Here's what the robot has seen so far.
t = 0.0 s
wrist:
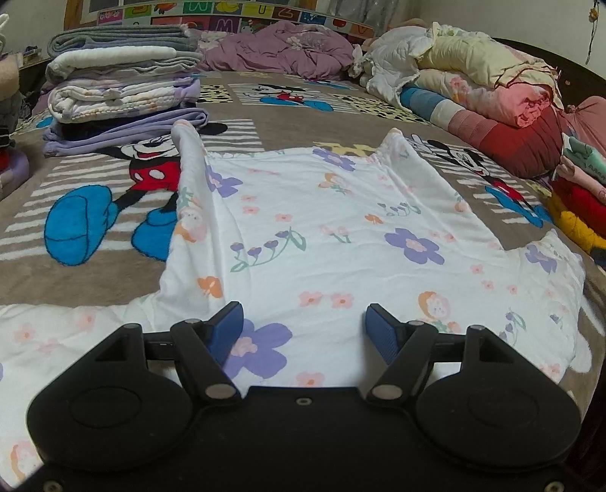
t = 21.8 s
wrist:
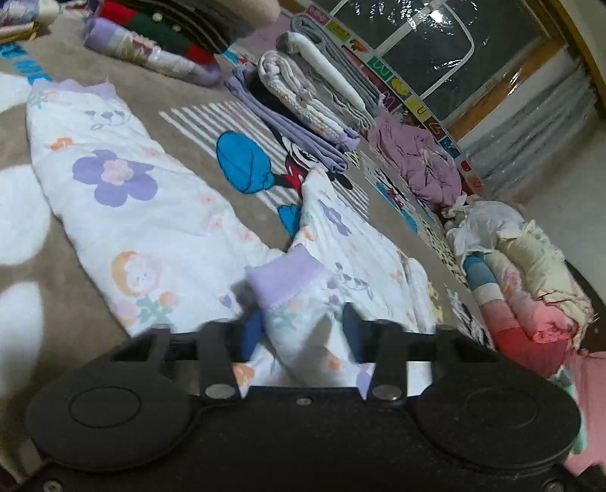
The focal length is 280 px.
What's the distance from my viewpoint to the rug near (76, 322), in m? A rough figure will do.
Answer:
0.09
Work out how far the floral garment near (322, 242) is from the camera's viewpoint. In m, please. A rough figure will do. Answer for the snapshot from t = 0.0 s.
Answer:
0.20
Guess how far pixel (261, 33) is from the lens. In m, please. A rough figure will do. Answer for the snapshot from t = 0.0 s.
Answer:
1.24
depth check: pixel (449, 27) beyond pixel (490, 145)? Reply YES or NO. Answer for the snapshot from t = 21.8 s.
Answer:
NO
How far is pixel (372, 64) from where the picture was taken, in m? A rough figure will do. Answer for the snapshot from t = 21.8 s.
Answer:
1.45
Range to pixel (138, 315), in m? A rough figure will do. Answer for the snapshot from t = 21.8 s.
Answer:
0.11
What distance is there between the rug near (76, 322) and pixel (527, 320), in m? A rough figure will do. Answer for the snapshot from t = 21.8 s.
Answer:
0.99
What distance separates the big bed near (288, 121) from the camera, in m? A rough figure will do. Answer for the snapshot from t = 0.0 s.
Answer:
0.49
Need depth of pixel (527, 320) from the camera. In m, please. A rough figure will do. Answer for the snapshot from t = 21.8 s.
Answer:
0.65
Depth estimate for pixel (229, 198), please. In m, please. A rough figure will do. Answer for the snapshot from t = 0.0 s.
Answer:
0.23
